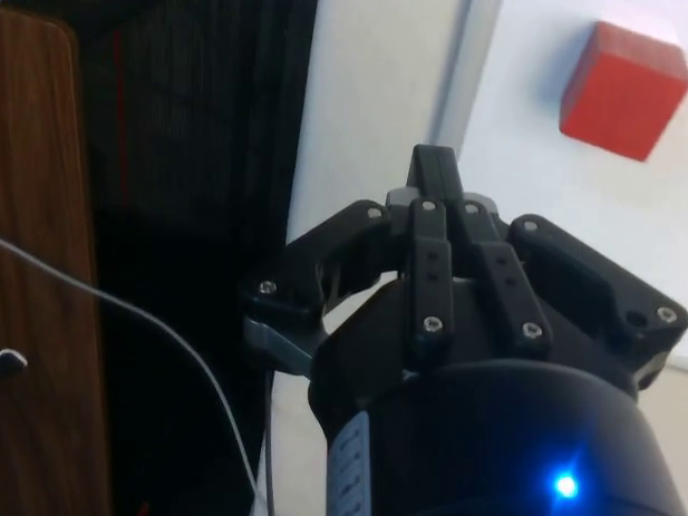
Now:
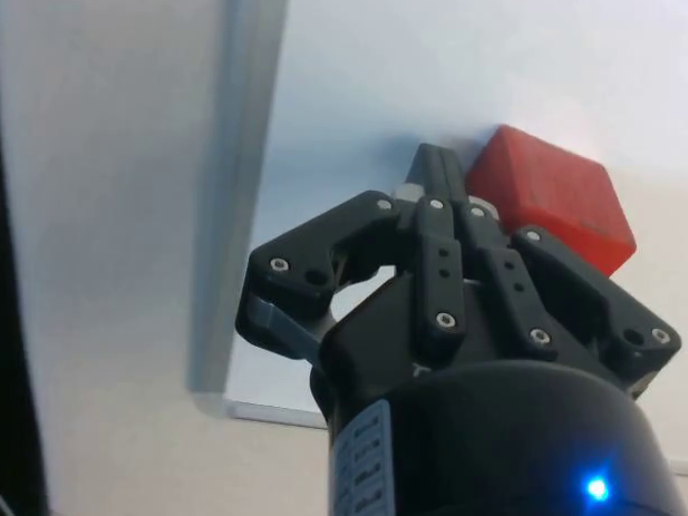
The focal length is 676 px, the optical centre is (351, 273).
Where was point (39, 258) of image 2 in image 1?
[320, 141]
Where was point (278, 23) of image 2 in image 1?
out of view
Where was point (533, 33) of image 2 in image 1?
out of view
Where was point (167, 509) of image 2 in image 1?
hidden
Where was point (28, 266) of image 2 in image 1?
[311, 148]
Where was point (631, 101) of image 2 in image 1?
out of view
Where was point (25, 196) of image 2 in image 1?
[323, 89]
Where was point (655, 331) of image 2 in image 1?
moved
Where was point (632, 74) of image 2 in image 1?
out of view
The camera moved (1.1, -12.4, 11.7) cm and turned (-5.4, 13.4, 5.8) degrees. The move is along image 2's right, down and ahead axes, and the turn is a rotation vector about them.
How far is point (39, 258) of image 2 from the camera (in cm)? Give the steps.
In image 1: (320, 141)
Lens distortion: small
With the camera's turn undone = (320, 141) rotated by (5.4, -13.4, -5.8) degrees = (136, 79)
Shift in y = 79 - 258 = -179 px
Pixels from centre = 79 - 273 = -194 px
Depth = (focal length * move down - pixels from centre * move ahead) / shift = (676 * (-12.4) - (-194) * 11.7) / (-179) = (-8382.4 - (-2269.8)) / (-179) = -6112.6 / (-179) = 34.1 cm
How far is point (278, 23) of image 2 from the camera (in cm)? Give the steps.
In image 1: out of view, so can't triangulate
Estimated depth: about 24.9 cm
